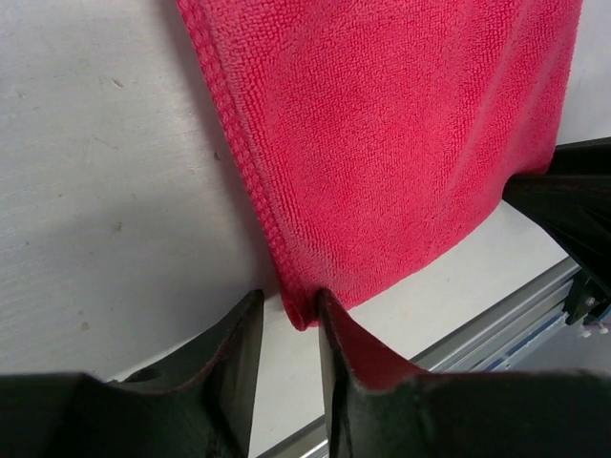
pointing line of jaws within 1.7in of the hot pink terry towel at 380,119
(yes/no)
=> No
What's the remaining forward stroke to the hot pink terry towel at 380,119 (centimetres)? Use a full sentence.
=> Looking down the gripper's axis, the fingertips are behind the hot pink terry towel at 380,119 by 3.5cm.
